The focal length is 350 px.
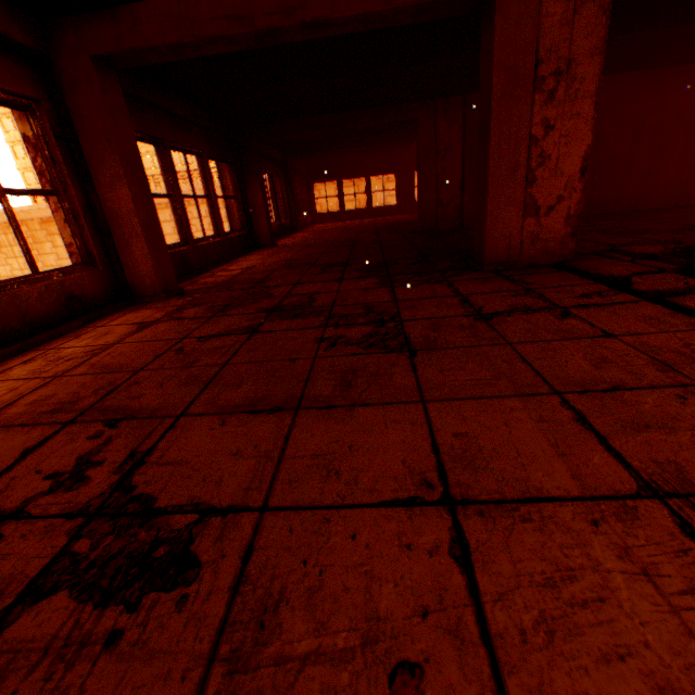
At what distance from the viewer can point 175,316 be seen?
3.35 m

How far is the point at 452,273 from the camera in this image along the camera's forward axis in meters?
3.85

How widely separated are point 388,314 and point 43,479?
2159 mm

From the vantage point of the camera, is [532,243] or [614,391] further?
[532,243]

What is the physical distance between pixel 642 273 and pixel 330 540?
351 cm

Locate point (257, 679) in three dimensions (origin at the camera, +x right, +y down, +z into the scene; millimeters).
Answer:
(-173, 640, 670)

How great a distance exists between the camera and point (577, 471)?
106 cm

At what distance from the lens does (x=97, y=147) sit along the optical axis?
3539 mm

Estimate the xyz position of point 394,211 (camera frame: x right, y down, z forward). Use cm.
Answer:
(238, -686, 1750)

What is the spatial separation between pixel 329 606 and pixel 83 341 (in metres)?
3.09

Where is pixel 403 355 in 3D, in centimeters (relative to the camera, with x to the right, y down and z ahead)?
(32, 5, 197)

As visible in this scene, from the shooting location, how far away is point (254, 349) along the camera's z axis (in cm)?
232

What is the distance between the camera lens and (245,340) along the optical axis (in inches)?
98.2

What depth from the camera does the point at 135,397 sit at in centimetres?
183

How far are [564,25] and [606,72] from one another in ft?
18.3

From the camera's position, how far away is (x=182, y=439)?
56.7 inches

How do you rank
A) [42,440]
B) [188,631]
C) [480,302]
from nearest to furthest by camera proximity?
[188,631] → [42,440] → [480,302]

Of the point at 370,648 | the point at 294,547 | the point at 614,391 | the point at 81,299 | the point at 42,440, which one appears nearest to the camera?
the point at 370,648

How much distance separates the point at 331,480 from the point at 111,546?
2.13 feet

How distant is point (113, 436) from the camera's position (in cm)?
152

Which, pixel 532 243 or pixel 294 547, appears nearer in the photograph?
pixel 294 547

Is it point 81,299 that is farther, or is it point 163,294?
point 163,294

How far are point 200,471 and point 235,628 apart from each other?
584 mm
